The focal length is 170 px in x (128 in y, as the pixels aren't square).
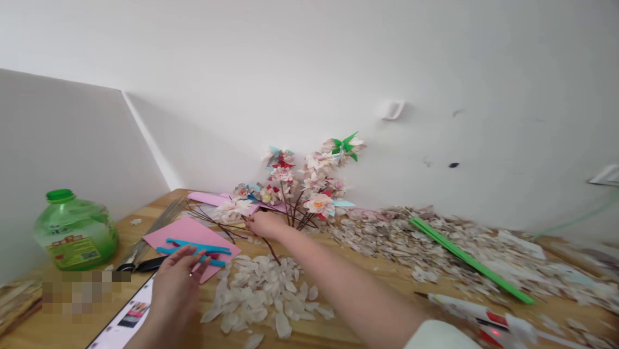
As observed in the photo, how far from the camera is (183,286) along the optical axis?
0.192 meters

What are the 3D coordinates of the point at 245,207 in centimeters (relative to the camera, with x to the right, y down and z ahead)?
(-14.9, 10.4, 38.3)

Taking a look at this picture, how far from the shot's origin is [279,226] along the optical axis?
31.8 cm

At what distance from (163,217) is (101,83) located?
72.3 centimetres

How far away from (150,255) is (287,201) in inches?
14.08

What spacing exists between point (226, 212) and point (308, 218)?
0.711ft

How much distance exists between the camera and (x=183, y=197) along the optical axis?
52.6 centimetres

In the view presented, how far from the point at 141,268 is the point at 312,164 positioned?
43.9 cm

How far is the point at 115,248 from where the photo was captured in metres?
0.280

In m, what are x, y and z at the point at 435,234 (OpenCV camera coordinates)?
(0.333, 0.218, 0.573)

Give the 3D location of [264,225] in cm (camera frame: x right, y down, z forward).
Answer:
(-8.7, 12.9, 32.4)

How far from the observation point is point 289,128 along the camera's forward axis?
1360mm

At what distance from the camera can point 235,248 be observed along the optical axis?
1.249 ft

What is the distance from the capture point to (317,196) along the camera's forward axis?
0.443 metres

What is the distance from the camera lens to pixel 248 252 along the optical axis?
0.382 m

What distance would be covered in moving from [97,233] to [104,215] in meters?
0.041

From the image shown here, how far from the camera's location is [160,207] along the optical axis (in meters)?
0.452

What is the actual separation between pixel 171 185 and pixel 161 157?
0.146 m
